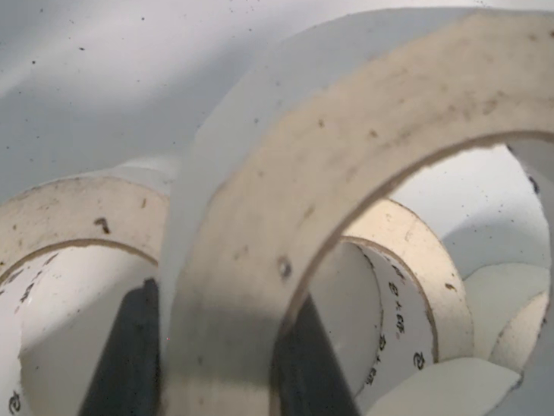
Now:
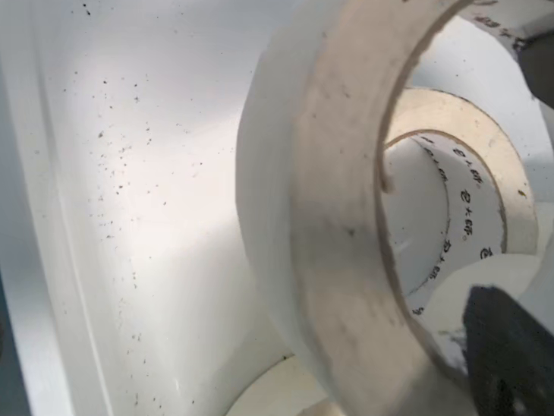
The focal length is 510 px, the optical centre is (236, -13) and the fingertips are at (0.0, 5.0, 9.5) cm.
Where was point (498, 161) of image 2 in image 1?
[417, 255]
